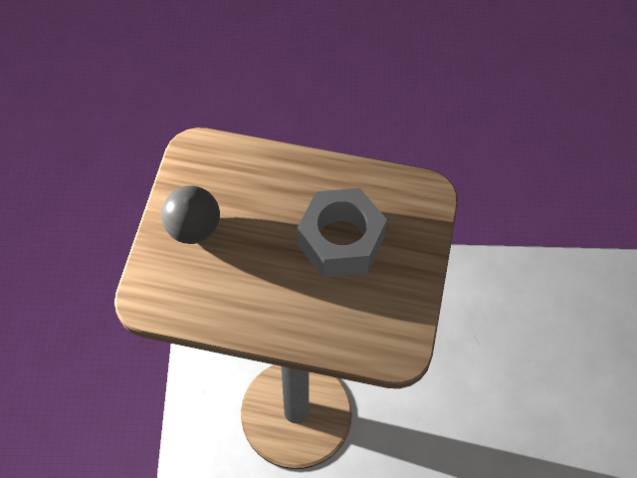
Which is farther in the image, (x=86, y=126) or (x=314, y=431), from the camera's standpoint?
(x=86, y=126)

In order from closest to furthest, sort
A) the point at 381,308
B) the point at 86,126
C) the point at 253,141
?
the point at 381,308 → the point at 253,141 → the point at 86,126

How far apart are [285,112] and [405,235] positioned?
135.1cm

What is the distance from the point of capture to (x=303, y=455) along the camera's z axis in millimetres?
706

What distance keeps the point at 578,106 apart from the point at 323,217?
4.792ft

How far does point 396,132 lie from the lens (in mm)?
1785

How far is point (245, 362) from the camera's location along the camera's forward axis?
0.75m

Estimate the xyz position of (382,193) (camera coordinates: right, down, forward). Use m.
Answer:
(0.034, -0.024, 0.492)

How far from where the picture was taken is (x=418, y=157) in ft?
5.77

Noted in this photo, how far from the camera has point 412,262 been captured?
1.552 ft

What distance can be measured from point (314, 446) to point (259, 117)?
3.818 feet

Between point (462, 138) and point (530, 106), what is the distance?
0.521ft

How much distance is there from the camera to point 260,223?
48.2cm

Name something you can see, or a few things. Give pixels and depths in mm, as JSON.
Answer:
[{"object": "nut", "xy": [345, 211], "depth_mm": 474}]

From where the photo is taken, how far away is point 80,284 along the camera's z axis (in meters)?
1.63

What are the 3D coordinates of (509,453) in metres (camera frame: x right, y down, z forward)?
(0.147, 0.165, 0.716)

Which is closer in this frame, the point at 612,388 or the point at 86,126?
the point at 612,388

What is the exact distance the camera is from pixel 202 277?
1.534 ft
